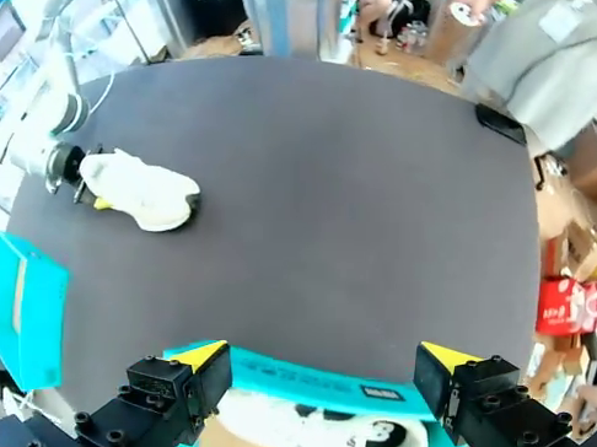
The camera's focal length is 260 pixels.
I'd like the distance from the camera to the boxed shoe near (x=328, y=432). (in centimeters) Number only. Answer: 22.7
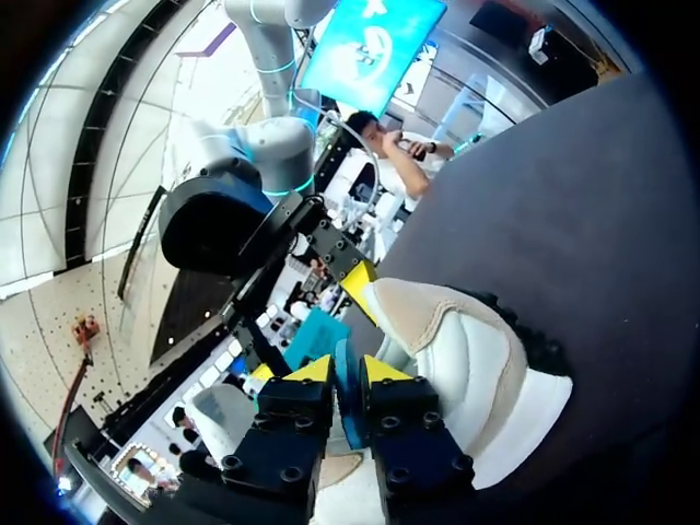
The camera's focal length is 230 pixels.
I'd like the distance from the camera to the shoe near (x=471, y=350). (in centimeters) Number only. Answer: 7.3
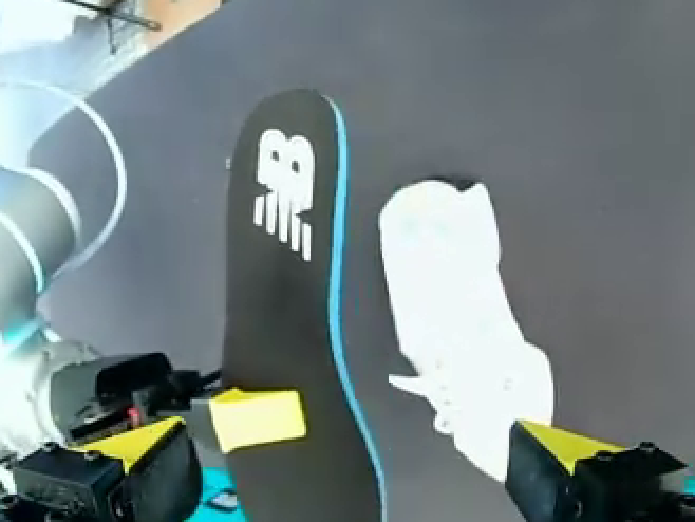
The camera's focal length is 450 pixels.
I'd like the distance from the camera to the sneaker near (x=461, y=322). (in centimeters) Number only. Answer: 32.7
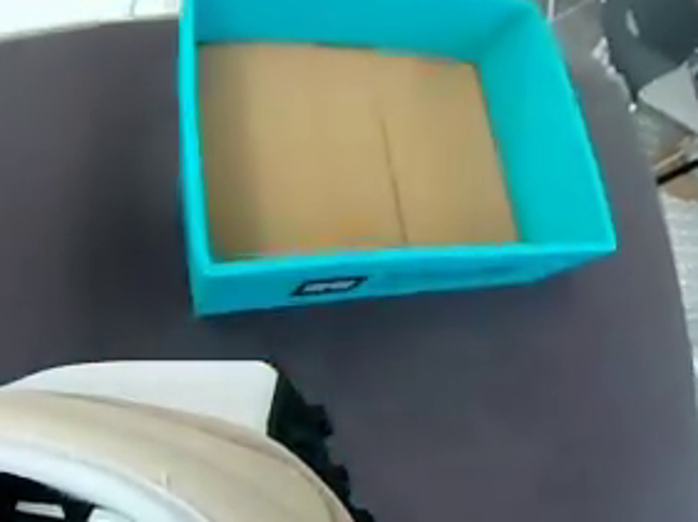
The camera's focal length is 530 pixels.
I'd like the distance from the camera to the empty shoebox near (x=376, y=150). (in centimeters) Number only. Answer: 54.9
